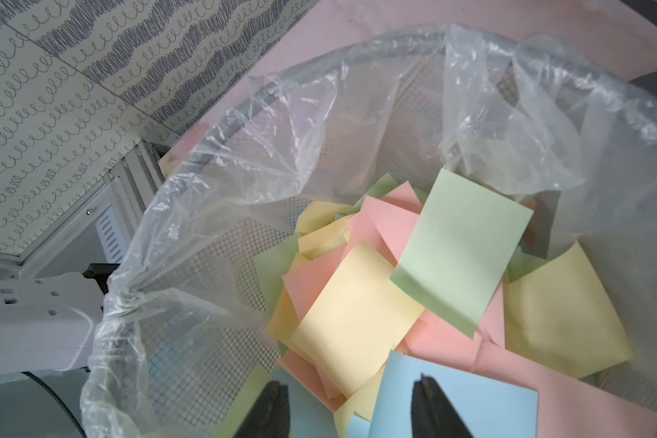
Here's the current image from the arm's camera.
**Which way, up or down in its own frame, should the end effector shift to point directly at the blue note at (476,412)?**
down

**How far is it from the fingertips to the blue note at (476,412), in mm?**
104 millimeters

